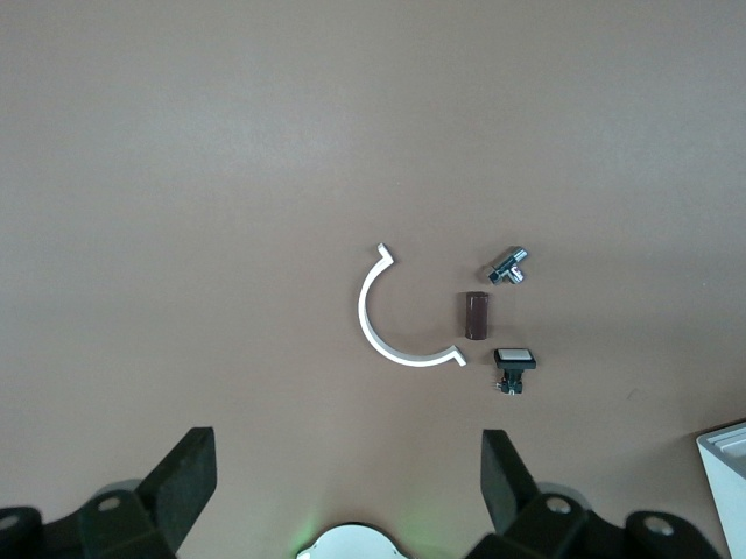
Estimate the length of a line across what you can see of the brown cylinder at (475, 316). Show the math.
Real size ≈ 6.4 cm
Opposite edges: (475, 339), (477, 291)
Size in pixels = √((477 - 475)² + (339 - 291)²) = 48 px
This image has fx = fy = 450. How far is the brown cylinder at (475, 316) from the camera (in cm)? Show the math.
Distance = focal length · real size / size in pixels = 450 · 6.4 / 48 = 60.0 cm
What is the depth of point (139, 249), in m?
0.629
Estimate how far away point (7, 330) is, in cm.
66.6
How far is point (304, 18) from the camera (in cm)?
55.5
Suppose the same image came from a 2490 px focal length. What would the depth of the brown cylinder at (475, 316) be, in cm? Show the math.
Distance = focal length · real size / size in pixels = 2490 · 6.4 / 48 = 332.0 cm
